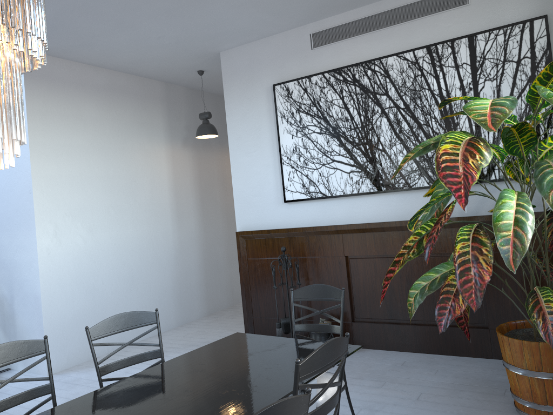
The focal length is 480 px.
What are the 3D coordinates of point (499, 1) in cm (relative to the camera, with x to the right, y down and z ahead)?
(186, -156, 400)

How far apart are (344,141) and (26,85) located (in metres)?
3.28

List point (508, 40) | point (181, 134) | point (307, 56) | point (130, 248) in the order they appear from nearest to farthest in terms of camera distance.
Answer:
point (508, 40), point (307, 56), point (130, 248), point (181, 134)

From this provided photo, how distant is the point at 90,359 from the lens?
17.1 feet

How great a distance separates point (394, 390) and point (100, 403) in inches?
91.7

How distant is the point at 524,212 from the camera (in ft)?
8.43

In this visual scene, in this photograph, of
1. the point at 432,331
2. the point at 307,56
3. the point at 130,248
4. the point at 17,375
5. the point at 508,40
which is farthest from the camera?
the point at 130,248

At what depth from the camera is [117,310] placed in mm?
5557

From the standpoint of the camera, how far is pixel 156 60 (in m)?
5.63

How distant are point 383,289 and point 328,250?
70.7 inches

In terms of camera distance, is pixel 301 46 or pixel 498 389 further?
pixel 301 46

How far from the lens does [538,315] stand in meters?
2.61

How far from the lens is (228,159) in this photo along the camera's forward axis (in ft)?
25.1

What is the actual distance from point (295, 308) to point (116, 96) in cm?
332

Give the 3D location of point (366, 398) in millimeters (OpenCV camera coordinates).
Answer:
(664, 1543, 3514)

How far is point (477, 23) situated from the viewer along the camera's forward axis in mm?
4096

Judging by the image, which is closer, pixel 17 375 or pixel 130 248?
pixel 17 375

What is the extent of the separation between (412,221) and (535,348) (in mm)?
1017

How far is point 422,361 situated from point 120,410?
9.76ft

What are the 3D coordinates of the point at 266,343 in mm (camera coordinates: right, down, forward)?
(-57, 884, 2720)

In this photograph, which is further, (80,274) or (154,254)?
(154,254)

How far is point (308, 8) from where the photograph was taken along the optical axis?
4.57 metres

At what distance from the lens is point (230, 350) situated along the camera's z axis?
2.66 meters
